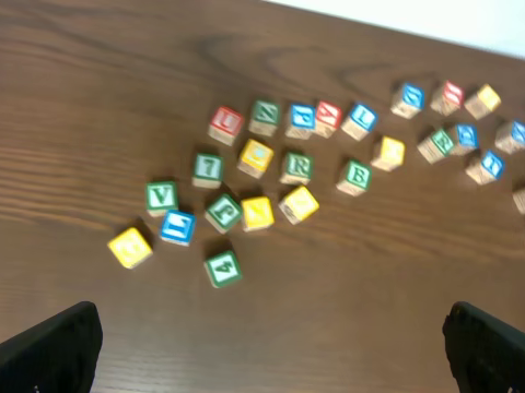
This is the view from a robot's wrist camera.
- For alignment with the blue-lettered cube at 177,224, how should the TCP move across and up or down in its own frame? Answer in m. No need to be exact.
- 0.10 m left, 0.12 m down
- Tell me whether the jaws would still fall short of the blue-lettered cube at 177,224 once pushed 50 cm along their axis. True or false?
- false
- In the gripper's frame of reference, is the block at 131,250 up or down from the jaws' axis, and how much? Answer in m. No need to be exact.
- 0.13 m down
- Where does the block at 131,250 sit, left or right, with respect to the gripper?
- left
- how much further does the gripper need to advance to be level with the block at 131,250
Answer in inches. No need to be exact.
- 9 in
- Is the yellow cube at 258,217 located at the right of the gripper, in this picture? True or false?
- false
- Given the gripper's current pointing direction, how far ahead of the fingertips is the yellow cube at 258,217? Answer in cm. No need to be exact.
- 27 cm
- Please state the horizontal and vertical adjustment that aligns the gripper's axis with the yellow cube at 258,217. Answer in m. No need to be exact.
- 0.01 m left, 0.12 m down
